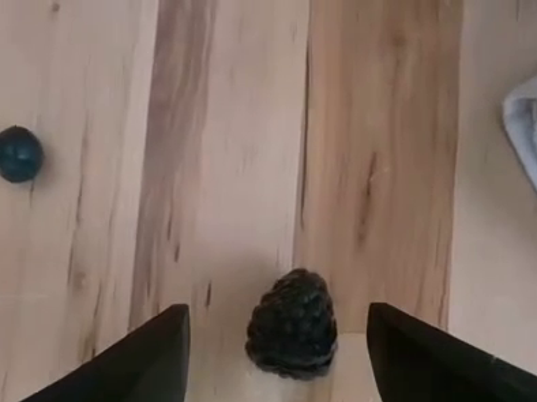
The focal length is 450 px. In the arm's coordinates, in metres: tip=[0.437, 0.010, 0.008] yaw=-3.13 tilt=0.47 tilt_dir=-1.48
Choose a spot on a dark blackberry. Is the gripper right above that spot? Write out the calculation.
Dark blackberry: pixel (292, 323)
Where the gripper would land: (286, 321)
Gap right in the picture ≈ 0.001 m
Gap up in the picture ≈ -0.001 m
Picture right, in the arm's axes = (cos(yaw), sin(yaw)) = (cos(-3.13), sin(-3.13)) = (-1.000, -0.012)
Picture up, in the arm's axes = (-sin(yaw), cos(yaw)) = (0.012, -1.000)
Move = gap right · picture right + gap up · picture up = 0.001 · (-1.000, -0.012) + (-0.001) · (0.012, -1.000) = (-0.001, 0.001) m
New position = tip + move = (0.437, 0.010) + (-0.001, 0.001) = (0.436, 0.011) m
Distance to move = √((-0.001)² + 0.001²) = 0.001 m
Lined up (within 0.02 m)? 0.001 < 0.02, so yes
